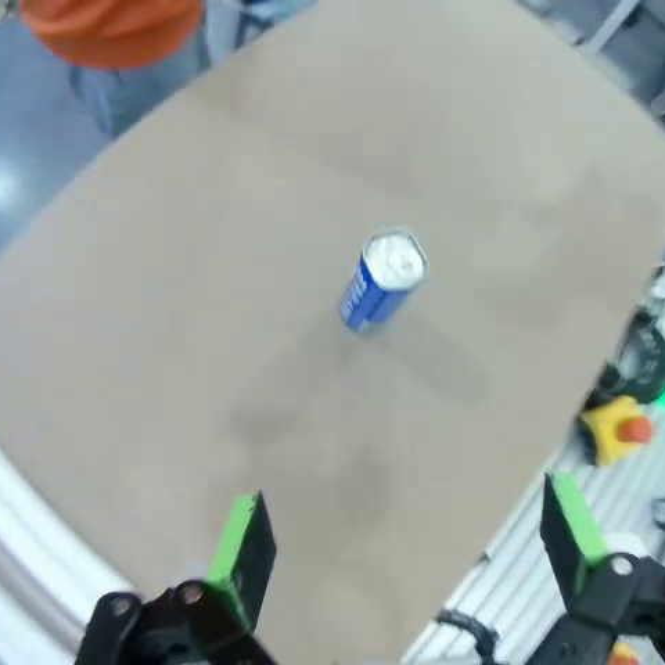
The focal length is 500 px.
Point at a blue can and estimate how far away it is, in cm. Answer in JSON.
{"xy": [392, 266], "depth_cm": 37.4}
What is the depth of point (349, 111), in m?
0.54
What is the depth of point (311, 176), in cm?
51.5
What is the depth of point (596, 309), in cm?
57.3
